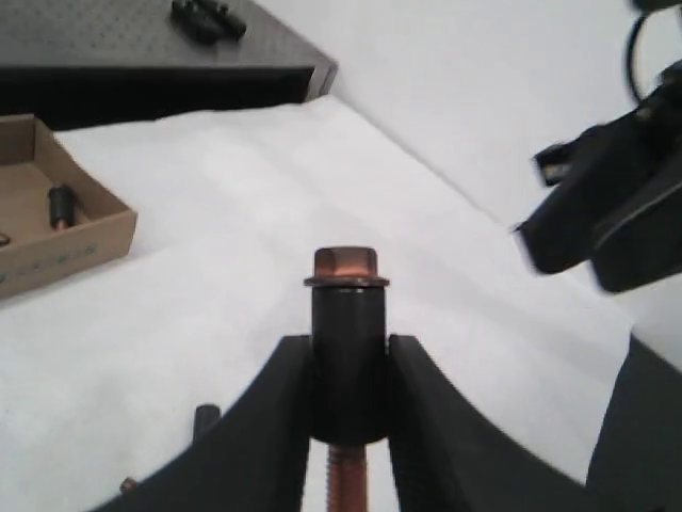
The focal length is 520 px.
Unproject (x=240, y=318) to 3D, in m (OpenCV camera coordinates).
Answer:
(-0.087, 0.074, 0.454)

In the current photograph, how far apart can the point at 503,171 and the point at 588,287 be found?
0.670 feet

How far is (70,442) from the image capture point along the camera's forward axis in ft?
1.070

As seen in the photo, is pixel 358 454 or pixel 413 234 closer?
pixel 358 454

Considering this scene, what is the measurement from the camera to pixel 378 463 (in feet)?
1.312

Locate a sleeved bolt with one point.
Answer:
(346, 332)

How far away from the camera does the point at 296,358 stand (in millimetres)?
101

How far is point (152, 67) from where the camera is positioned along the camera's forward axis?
630 mm

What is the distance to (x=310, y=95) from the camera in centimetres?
89.7

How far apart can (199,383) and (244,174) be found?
295 millimetres

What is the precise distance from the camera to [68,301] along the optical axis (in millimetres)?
401

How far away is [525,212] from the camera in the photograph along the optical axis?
30.25 inches

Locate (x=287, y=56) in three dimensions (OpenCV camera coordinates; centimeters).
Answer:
(-8.6, -28.0, 83.5)

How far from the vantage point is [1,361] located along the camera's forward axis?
34.7 centimetres

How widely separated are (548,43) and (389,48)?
0.245 metres

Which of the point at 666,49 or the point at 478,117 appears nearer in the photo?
the point at 666,49

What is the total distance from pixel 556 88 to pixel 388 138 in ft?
0.873

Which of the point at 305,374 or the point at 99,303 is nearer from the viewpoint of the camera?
the point at 305,374
